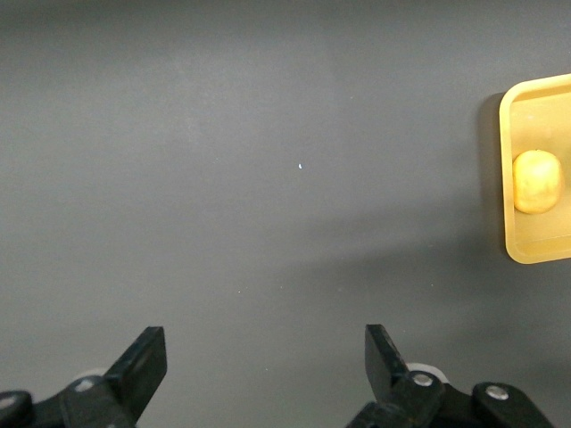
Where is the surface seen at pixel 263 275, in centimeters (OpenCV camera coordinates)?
(-3.9, 9.0, 54.3)

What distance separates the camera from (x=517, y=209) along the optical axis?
0.506m

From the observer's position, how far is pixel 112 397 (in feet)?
0.327

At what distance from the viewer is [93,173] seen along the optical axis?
510mm

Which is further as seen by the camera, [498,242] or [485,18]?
[498,242]

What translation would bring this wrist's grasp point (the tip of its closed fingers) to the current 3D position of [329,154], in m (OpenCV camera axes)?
(0.071, -0.155, 0.344)

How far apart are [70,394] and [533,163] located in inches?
21.93

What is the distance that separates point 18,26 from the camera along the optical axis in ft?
1.546

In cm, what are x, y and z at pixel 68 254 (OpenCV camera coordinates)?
(-34.2, 5.7, 53.4)

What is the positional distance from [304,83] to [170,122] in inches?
7.87

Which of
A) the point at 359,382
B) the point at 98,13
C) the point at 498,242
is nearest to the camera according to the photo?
the point at 98,13

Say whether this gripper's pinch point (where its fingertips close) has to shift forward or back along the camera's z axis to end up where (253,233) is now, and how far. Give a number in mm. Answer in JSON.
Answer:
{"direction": "forward", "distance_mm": 366}

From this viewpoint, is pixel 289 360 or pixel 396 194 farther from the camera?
pixel 289 360

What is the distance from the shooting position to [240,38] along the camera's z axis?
0.477 metres

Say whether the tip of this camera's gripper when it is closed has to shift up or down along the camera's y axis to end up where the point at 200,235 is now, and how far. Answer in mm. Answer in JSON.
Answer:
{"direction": "up", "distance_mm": 35}

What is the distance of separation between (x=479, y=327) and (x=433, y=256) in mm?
150

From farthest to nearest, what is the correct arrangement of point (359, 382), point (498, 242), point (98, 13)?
point (359, 382), point (498, 242), point (98, 13)

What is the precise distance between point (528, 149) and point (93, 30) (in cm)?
64.5

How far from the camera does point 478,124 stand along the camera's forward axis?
50.1cm

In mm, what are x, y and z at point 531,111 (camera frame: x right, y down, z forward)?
(352, -155, 496)

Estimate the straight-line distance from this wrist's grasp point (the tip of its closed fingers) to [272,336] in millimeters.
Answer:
421

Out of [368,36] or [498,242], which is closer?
[368,36]

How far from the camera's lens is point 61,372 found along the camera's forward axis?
0.573 metres

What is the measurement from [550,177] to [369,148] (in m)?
0.242

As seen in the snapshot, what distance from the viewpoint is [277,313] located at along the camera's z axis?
556 millimetres

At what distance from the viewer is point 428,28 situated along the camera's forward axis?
47.6 centimetres

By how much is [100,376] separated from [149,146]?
1.451 feet
